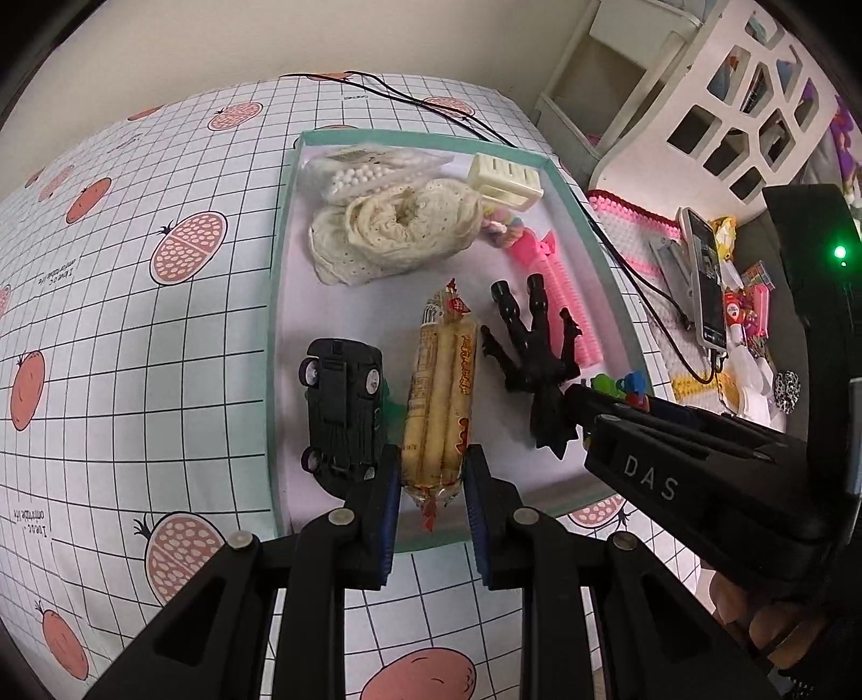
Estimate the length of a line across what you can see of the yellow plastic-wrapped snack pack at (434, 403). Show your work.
Real size ≈ 2.5 cm
Endpoints: (408, 401), (471, 408)
Size in the image = √((471 - 408)² + (408 - 401)²) = 63 px
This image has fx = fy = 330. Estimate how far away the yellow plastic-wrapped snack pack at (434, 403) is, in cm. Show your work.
Distance = focal length × real size / size in the image = 330 × 2.5 / 63 = 13.1 cm
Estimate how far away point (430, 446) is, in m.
0.116
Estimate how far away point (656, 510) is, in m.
0.066
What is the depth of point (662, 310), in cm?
28.6
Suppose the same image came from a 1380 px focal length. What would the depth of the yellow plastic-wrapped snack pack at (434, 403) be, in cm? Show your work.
Distance = focal length × real size / size in the image = 1380 × 2.5 / 63 = 54.8 cm
